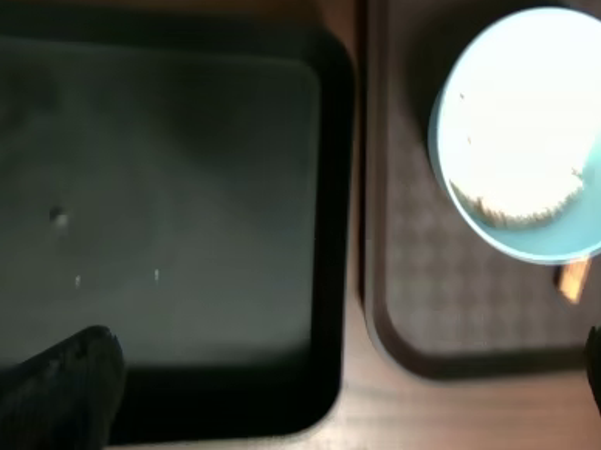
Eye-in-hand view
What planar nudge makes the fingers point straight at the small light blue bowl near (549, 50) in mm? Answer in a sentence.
Slide 104 millimetres right and 14 millimetres up.

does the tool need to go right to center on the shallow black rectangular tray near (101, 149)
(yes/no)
No.

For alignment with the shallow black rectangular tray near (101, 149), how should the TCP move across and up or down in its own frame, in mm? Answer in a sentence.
It's 119 millimetres left and 24 millimetres down.

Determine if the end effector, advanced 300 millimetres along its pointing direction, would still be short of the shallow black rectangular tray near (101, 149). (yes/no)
No.

